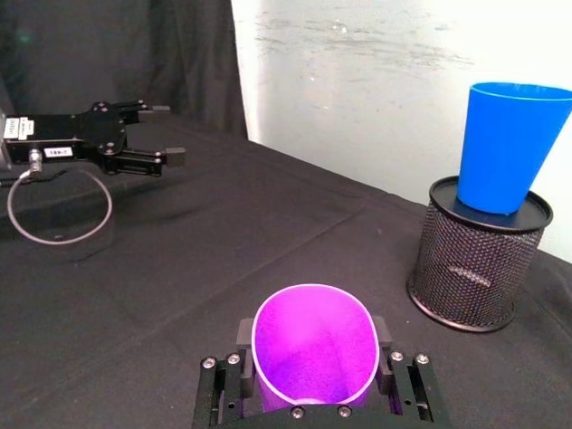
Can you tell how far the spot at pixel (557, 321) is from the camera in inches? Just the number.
11.3
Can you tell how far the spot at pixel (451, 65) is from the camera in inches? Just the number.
25.4
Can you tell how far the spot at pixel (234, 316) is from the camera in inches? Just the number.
11.5
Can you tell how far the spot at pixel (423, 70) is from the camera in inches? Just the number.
26.9
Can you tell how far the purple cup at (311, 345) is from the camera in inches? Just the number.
6.7
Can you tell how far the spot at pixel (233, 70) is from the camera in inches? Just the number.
37.2
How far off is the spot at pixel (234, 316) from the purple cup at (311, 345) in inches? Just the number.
5.3
